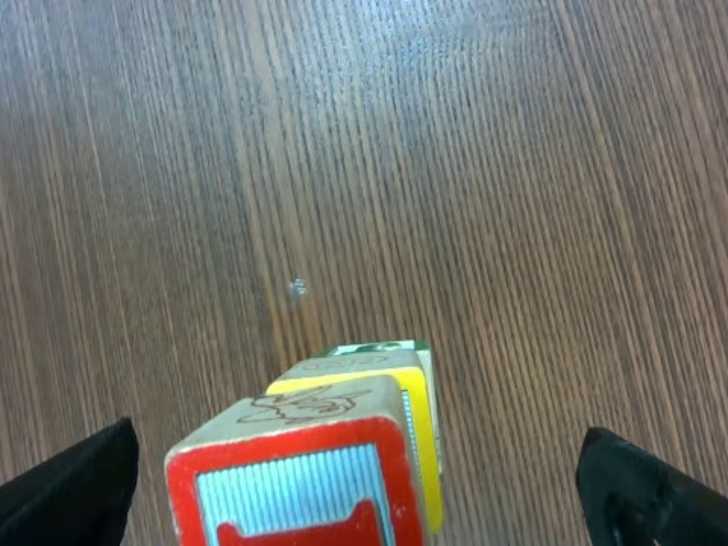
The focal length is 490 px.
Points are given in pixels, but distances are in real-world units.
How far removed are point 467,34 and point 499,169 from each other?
0.142 ft

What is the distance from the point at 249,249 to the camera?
0.501 feet

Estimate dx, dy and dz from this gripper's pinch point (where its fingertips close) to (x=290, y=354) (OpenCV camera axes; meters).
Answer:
(-0.021, -0.010, 0.056)

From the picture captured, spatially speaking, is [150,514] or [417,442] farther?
[150,514]

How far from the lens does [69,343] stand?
0.508 ft

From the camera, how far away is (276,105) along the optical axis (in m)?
0.154

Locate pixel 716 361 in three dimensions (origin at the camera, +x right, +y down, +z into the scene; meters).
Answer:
(0.104, 0.026, 0.145)

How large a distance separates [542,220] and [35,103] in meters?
0.166

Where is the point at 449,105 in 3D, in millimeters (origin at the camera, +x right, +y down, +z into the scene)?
(26, -51, 151)

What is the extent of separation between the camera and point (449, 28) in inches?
5.97

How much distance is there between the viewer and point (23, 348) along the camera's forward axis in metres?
0.155

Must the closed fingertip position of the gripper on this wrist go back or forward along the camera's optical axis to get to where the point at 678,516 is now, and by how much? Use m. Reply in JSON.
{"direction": "back", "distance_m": 0.028}

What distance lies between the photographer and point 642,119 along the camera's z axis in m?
0.148

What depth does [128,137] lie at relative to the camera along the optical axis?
0.512ft

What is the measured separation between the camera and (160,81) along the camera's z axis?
15.6cm

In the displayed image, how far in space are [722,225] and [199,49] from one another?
169mm

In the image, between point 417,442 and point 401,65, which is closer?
point 417,442

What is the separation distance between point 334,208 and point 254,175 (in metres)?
0.027

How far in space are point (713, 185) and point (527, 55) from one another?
0.223 ft

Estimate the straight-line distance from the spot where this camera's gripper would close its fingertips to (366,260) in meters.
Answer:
0.068

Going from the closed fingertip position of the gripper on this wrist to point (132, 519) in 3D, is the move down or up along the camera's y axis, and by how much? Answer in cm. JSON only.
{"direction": "down", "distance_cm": 4.2}

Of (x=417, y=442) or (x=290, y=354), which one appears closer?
(x=417, y=442)

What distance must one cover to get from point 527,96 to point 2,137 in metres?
0.169

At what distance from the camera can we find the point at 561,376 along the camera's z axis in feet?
0.481

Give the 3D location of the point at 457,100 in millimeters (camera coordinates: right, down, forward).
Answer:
(29, -53, 151)
